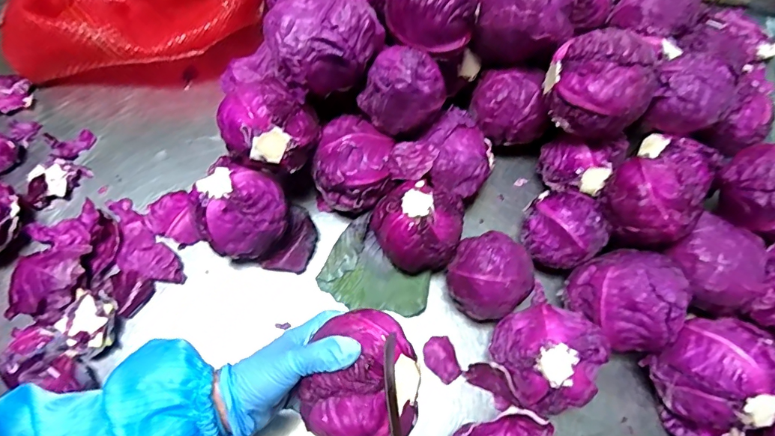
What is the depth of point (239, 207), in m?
0.505
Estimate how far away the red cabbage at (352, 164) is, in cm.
56.8
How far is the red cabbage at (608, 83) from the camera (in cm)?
51.4
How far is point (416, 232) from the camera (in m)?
0.495
